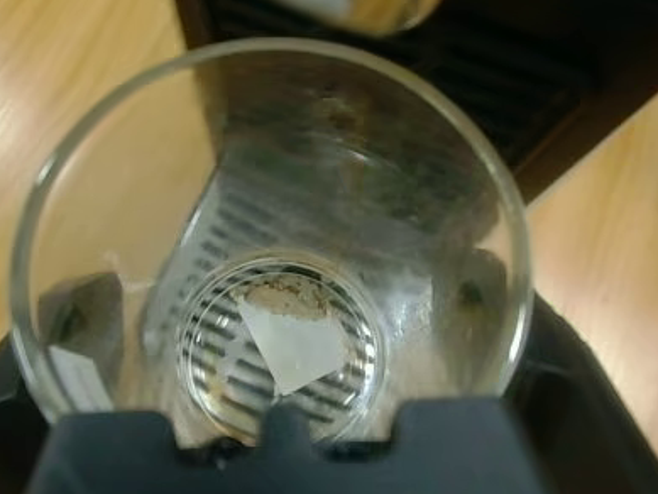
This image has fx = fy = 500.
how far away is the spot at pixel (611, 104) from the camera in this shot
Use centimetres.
8.9 cm
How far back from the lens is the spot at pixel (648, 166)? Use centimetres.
21.9 cm
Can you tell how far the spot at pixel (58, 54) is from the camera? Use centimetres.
20.7 cm
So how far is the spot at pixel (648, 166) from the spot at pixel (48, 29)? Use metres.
0.251 m
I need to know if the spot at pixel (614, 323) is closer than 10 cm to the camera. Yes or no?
no
